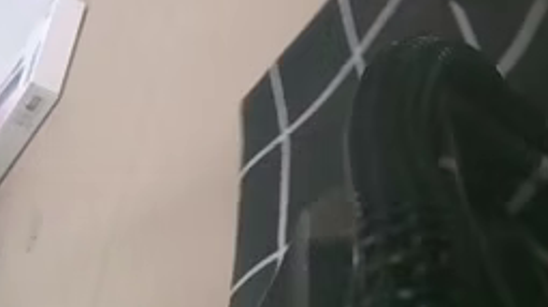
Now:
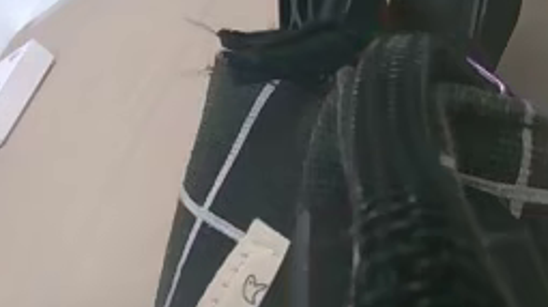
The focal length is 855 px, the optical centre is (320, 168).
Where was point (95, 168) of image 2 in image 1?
[135, 84]
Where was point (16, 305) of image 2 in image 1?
[95, 226]
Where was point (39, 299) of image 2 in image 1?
[111, 213]
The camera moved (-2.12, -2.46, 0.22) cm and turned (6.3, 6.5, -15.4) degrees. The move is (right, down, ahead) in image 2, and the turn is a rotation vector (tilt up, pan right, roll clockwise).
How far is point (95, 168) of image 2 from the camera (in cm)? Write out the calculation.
In image 1: (135, 84)
Lens distortion: small
Corrected for the turn = (135, 84) rotated by (-6.3, -6.5, 15.4) degrees = (51, 116)
Parallax in y = 116 - 168 = -52 px
Pixels from centre = 116 - 168 = -52 px
Depth = (focal length · move down - pixels from centre · move ahead) / parallax = (855 · (-2.46) - (-52) · 0.22) / (-52) = (-2103.3 - (-11.44)) / (-52) = -2091.86 / (-52) = 40.2 cm
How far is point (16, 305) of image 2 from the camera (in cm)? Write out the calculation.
In image 1: (95, 226)
Lens distortion: small
Corrected for the turn = (95, 226) rotated by (-6.3, -6.5, 15.4) degrees = (-35, 246)
Parallax in y = 246 - 305 = -59 px
Pixels from centre = 246 - 168 = 78 px
Depth = (focal length · move down - pixels from centre · move ahead) / parallax = (855 · (-2.46) - 78 · 0.22) / (-59) = (-2103.3 - 17.16) / (-59) = -2120.46 / (-59) = 35.9 cm
